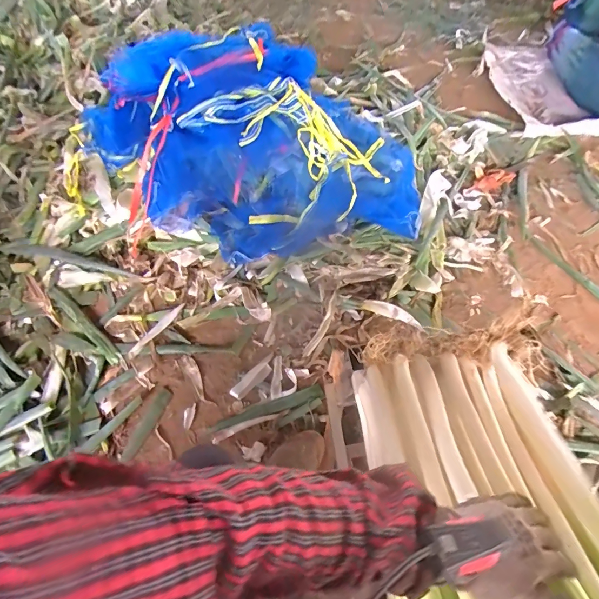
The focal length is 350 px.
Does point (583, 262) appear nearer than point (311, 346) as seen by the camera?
No

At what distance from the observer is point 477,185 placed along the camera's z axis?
125.1 cm

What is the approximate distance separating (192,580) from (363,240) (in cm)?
95.5

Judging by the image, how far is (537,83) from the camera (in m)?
1.69

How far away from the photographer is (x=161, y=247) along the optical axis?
40.58 inches

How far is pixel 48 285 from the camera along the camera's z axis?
98.5cm

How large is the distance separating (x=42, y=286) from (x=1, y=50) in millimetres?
1140

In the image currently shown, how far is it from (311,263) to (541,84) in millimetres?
1610

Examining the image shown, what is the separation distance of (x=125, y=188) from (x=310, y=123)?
1.840ft

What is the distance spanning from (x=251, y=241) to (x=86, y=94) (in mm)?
755

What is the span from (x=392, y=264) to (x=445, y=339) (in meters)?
0.52

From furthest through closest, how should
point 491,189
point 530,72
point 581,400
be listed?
point 530,72
point 491,189
point 581,400

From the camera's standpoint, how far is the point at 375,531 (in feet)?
0.88

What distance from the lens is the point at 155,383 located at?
85.9cm

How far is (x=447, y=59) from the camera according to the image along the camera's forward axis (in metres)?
1.76

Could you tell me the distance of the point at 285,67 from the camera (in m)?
1.04

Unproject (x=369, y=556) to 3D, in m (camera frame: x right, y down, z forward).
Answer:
(0.052, 0.193, 0.265)

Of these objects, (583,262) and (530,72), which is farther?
(530,72)

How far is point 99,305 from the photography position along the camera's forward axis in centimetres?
97.5

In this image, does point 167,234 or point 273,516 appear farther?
point 167,234

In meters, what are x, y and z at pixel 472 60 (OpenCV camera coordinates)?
(0.861, -1.192, 1.760)

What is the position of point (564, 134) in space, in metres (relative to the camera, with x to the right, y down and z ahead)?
(1.067, -0.666, 1.424)

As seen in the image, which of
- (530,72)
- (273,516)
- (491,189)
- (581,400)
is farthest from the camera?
(530,72)
